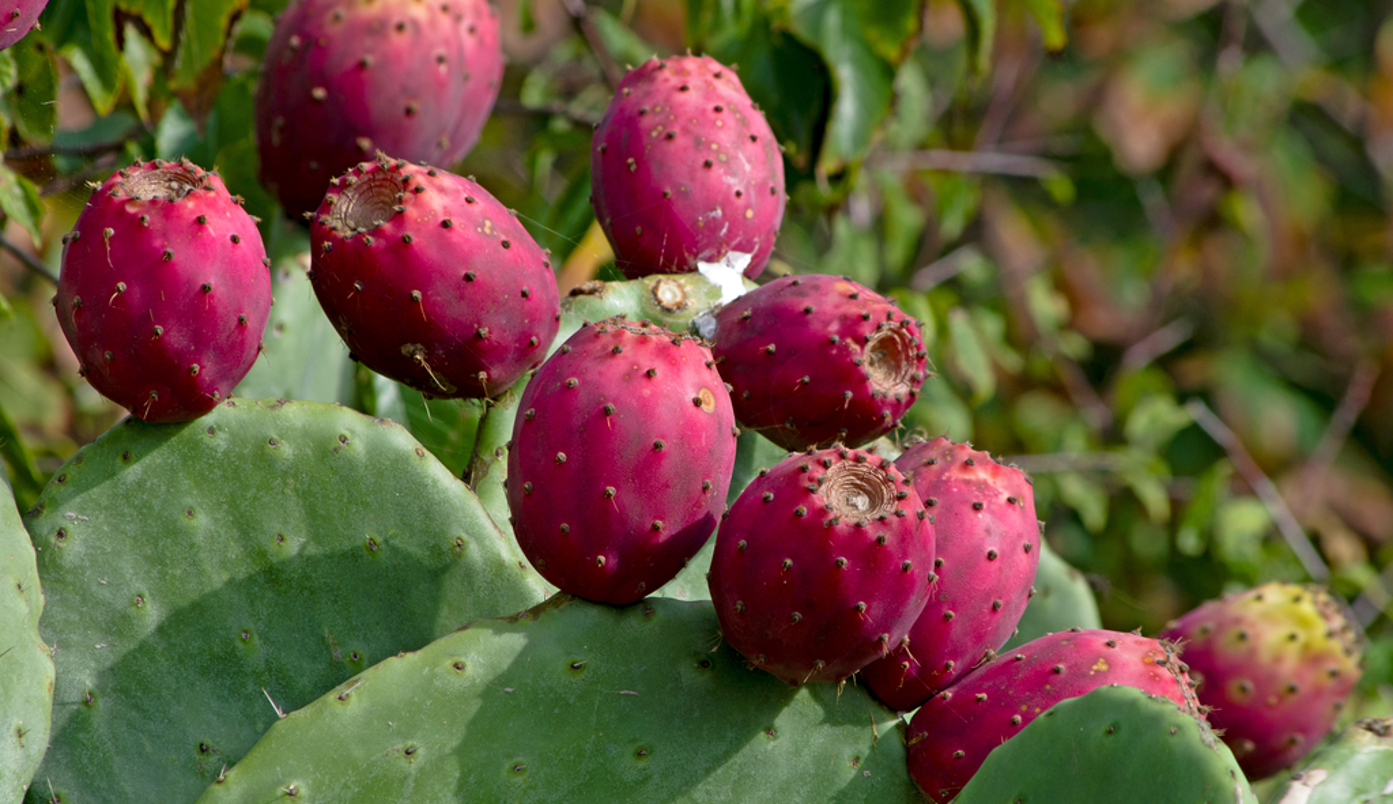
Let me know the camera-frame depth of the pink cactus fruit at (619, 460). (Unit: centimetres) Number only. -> 49
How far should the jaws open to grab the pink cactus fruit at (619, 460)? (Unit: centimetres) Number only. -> 6
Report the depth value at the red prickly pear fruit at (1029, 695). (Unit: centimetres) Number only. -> 51
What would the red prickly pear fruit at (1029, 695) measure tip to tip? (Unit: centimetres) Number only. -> 8
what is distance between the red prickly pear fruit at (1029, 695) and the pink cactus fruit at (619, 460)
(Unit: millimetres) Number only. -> 129
